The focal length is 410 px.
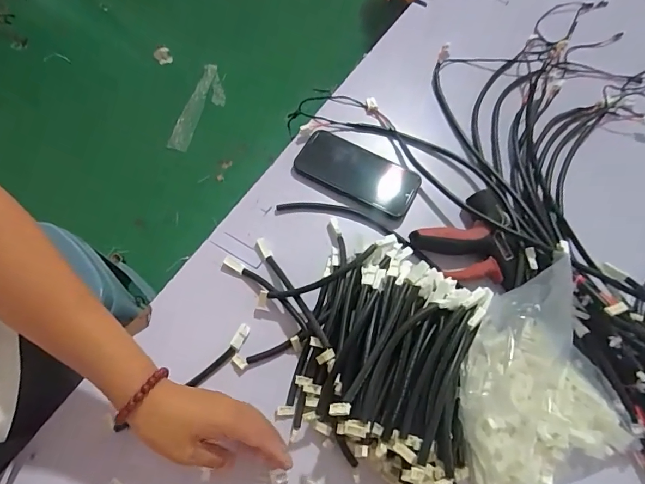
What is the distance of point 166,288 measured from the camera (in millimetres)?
493

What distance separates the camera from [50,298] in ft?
1.065

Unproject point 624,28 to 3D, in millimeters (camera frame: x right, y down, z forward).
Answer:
(523, -372, 732)

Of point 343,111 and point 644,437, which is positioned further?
point 343,111

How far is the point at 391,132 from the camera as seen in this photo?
0.608 metres

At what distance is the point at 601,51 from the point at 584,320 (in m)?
0.492

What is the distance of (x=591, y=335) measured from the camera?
0.487m

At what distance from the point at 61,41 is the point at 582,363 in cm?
208.4

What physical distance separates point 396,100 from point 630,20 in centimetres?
42.8

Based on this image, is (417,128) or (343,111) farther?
(417,128)

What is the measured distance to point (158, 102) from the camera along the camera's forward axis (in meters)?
1.767

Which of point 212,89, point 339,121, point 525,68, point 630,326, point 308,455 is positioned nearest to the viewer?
point 308,455

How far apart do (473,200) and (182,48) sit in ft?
5.292

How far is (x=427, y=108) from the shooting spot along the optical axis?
71.9 cm

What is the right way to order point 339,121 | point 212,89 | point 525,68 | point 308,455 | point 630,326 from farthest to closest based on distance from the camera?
point 212,89
point 525,68
point 339,121
point 630,326
point 308,455

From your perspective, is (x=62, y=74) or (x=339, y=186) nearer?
(x=339, y=186)

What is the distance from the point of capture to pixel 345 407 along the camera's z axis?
37.1 centimetres

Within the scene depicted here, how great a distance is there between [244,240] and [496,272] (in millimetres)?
317

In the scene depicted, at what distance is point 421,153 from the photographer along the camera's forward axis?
59.7 centimetres

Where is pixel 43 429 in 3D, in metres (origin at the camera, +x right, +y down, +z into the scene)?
(-0.285, 0.191, 0.411)

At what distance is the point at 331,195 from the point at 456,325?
23.8cm

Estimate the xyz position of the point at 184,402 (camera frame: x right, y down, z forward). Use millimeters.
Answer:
(-123, 143, 363)

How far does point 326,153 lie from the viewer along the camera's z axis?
576mm
